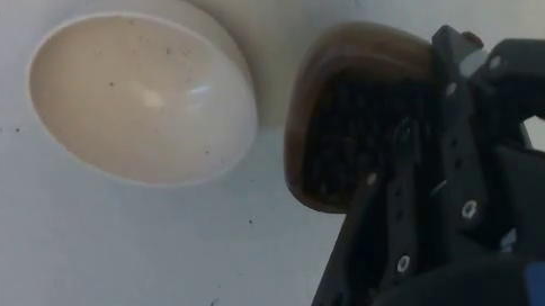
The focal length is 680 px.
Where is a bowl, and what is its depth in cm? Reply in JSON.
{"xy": [140, 88], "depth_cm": 41.5}
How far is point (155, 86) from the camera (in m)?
0.415
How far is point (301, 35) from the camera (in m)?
0.396
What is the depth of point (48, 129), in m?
0.375
